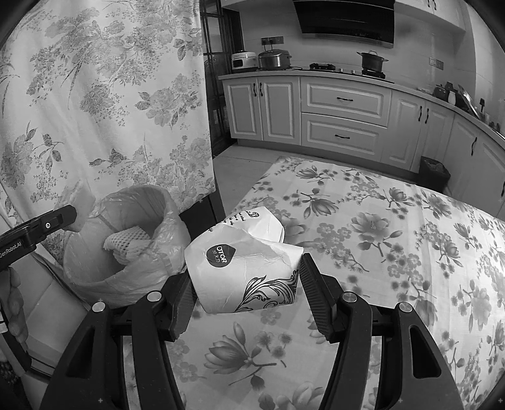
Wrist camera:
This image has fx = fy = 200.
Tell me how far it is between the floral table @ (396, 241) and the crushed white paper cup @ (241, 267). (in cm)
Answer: 30.5
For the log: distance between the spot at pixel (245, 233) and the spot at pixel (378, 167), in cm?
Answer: 176.8
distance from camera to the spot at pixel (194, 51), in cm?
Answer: 47.4
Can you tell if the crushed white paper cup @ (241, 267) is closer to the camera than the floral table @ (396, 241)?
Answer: Yes.
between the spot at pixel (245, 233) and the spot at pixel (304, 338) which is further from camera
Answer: spot at pixel (304, 338)
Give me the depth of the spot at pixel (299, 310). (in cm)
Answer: 22.2
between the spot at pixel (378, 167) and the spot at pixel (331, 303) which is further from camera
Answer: spot at pixel (378, 167)
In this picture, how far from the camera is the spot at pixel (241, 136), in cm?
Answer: 198.6
